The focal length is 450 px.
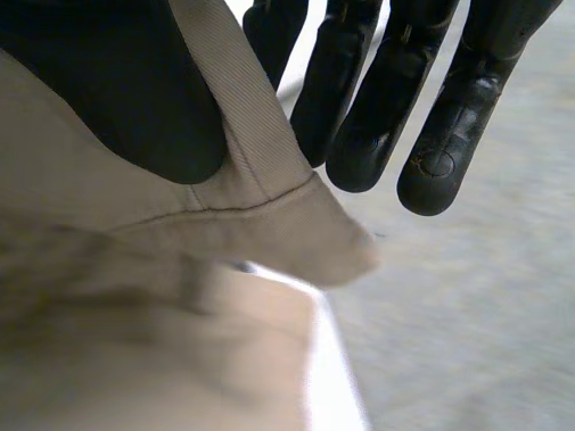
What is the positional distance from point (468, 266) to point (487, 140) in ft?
0.588

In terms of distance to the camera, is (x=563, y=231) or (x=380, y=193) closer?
(x=563, y=231)

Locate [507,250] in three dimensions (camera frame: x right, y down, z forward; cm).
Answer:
(24.8, 4.0, 50.4)

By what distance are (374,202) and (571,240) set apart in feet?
0.786

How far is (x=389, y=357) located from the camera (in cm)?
51.1

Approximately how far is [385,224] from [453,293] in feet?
0.430

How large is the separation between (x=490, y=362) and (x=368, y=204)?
0.254 metres

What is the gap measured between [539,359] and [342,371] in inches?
7.97

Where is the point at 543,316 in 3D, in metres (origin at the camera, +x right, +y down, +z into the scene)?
(0.261, 0.103, 0.455)

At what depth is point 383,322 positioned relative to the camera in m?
0.535

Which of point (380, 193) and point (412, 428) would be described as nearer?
point (412, 428)

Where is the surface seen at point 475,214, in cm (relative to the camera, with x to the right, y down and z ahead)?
(22.8, -0.1, 54.2)

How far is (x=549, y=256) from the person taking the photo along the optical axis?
0.479 m

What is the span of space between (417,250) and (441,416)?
19.0cm

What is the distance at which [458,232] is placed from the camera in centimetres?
54.3

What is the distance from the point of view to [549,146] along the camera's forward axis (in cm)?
53.8

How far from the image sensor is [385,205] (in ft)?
2.010

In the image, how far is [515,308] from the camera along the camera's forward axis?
0.472 m

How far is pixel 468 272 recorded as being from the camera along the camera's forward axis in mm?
514

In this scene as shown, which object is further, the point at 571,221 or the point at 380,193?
the point at 380,193

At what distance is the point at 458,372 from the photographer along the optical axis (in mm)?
469
